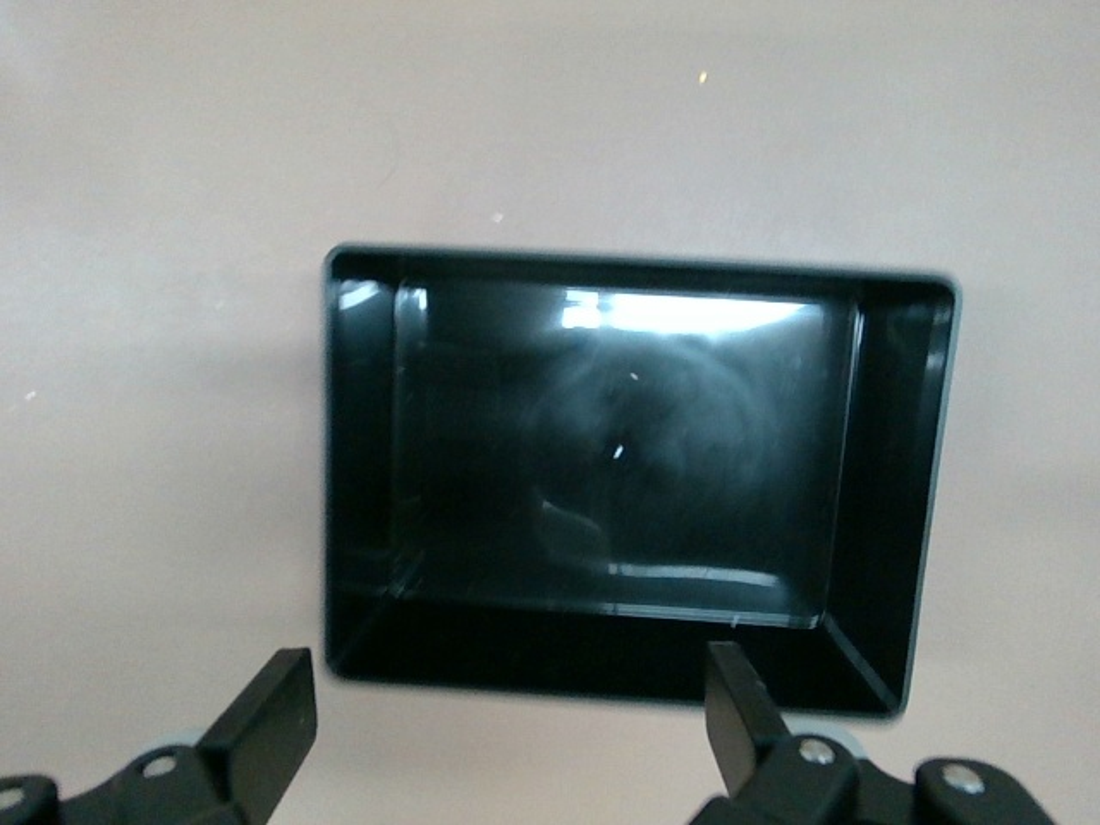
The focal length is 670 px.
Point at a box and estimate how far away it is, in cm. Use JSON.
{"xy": [886, 501], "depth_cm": 38.8}
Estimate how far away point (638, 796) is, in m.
0.482
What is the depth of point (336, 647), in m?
0.378
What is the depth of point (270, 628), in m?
0.481
